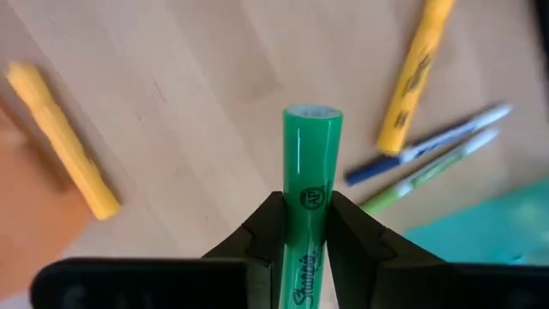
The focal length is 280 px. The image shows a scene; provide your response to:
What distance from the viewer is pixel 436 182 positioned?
0.766 ft

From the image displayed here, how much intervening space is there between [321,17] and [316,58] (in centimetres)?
2.8

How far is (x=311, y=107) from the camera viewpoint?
0.09 m

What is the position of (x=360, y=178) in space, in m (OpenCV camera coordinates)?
(0.067, 0.017, 0.222)

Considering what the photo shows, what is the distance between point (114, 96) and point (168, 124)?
0.04 meters

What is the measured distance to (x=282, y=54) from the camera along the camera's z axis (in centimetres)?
20.1

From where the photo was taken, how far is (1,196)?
220 mm

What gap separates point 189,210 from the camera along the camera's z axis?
0.760 ft

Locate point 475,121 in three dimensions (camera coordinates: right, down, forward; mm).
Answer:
(155, -28, 213)

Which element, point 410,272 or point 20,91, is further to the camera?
point 20,91

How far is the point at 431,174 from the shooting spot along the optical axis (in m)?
0.23

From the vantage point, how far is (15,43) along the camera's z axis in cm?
19.3

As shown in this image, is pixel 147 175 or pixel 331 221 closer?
pixel 331 221

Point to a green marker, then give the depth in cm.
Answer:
[310, 163], 8.3 cm

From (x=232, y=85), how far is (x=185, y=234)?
0.13 metres

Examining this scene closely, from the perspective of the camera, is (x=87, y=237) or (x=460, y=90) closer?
(x=460, y=90)

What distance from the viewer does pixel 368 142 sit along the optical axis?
221mm
